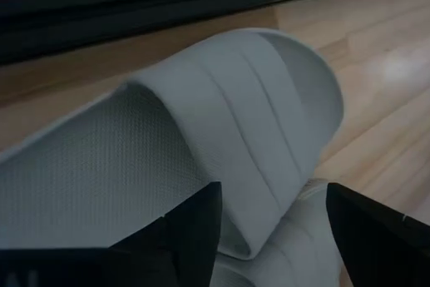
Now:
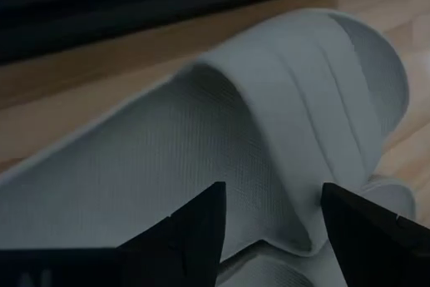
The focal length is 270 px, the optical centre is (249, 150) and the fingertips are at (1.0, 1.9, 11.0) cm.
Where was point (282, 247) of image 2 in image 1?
[226, 252]
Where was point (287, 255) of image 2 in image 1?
[231, 260]
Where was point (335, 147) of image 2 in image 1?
[271, 157]
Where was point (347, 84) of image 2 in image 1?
[280, 99]
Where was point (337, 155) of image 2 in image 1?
[273, 164]
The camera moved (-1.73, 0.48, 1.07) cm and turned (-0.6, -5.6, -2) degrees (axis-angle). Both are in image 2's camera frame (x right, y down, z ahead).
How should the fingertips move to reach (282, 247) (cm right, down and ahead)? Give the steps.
Same point in image 1: (226, 252)
Lens distortion: small
Without the rotation = (226, 252) rotated by (0.6, 5.6, 2) degrees = (249, 248)
Parallax in x = 249 - 282 = -33 px
Pixels from centre = 249 - 249 = 0 px
Depth = (focal length * move right - pixels from centre * move ahead) / parallax = (270 * (-1.73) - 0 * 1.07) / (-33) = (-467.1 - 0) / (-33) = -467.1 / (-33) = 14.2 cm
Right of the camera = (x - centre x) * depth / focal length = (282 - 249) * 14.2 / 270 = 1.7 cm
Down from the camera = (y - centre y) * depth / focal length = (247 - 150) * 14.2 / 270 = 5.1 cm
From the fingertips = (right, down, depth) - fingertips = (1.7, 5.1, 14.2) - (1.0, 1.9, 11.0) = (0.7, 3.2, 3.2) cm
Between the fingers? no
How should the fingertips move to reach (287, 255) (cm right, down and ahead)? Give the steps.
Same point in image 1: (231, 260)
Lens distortion: small
Without the rotation = (231, 260) rotated by (0.6, 5.6, 2) degrees = (254, 256)
Parallax in x = 254 - 287 = -33 px
Pixels from centre = 254 - 249 = 5 px
Depth = (focal length * move right - pixels from centre * move ahead) / parallax = (270 * (-1.73) - 5 * 1.07) / (-33) = (-467.1 - 5.35) / (-33) = -472.45 / (-33) = 14.3 cm
Right of the camera = (x - centre x) * depth / focal length = (287 - 249) * 14.3 / 270 = 2.0 cm
Down from the camera = (y - centre y) * depth / focal length = (255 - 150) * 14.3 / 270 = 5.6 cm
From the fingertips = (right, down, depth) - fingertips = (2.0, 5.6, 14.3) - (1.0, 1.9, 11.0) = (1.0, 3.7, 3.3) cm
Between the fingers? no
